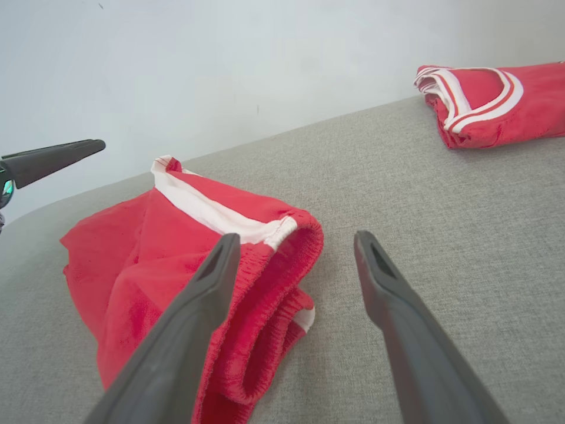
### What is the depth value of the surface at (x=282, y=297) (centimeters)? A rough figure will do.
16

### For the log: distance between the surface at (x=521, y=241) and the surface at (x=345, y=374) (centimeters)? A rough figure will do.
13

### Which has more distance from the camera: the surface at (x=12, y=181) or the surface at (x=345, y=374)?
surface at (x=12, y=181)

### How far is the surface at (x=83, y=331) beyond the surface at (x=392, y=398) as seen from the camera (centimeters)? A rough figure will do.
10

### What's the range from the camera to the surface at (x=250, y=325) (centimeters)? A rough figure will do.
14

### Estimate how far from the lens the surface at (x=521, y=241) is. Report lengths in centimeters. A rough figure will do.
16

